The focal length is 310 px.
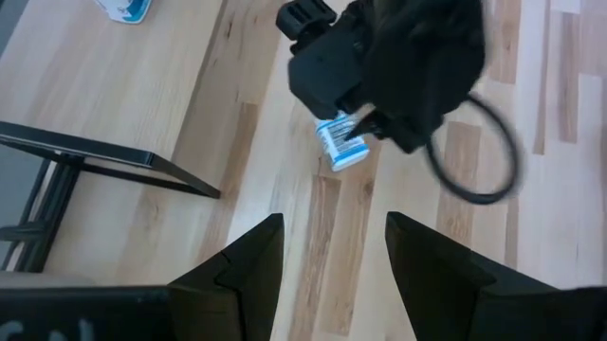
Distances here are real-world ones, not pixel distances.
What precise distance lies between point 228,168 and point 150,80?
163 millimetres

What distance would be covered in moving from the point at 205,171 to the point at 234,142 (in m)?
0.057

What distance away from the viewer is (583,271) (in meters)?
0.386

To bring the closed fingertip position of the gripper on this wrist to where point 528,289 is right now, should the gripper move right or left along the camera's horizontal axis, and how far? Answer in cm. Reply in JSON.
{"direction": "right", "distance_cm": 3.1}

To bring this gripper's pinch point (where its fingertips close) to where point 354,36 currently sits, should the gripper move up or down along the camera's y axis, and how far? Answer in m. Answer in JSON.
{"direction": "up", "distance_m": 0.126}

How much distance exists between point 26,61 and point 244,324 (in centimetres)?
37.3

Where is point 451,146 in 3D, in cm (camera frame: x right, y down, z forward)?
(20.3, -3.9, 42.6)

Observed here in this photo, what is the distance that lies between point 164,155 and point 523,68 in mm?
502

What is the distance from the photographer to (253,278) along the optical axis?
0.222ft

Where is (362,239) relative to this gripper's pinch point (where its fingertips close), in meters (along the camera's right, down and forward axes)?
(0.063, 0.066, 0.291)

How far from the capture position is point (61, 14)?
306mm

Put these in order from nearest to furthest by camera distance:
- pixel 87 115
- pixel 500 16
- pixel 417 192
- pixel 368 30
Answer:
pixel 368 30, pixel 87 115, pixel 417 192, pixel 500 16

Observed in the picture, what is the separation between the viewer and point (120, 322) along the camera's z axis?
0.037 meters

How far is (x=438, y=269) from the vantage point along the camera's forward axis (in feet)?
0.233

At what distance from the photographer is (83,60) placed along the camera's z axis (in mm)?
294

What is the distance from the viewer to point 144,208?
413mm

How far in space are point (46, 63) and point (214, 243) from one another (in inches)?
10.28

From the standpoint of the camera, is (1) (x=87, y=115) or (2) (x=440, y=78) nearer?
(2) (x=440, y=78)

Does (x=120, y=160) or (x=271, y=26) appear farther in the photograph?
(x=271, y=26)

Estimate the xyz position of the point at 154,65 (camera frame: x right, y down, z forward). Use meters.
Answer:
(-0.146, -0.104, 0.293)

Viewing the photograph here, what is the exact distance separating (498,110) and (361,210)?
0.811 feet

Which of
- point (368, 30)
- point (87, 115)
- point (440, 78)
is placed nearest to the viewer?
point (440, 78)

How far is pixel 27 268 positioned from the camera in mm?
388

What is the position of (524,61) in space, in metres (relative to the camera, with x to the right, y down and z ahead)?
(0.325, -0.169, 0.454)

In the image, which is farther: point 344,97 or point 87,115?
point 87,115

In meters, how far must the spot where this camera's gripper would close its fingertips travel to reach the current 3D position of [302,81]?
0.151

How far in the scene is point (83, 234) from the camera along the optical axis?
1.334ft
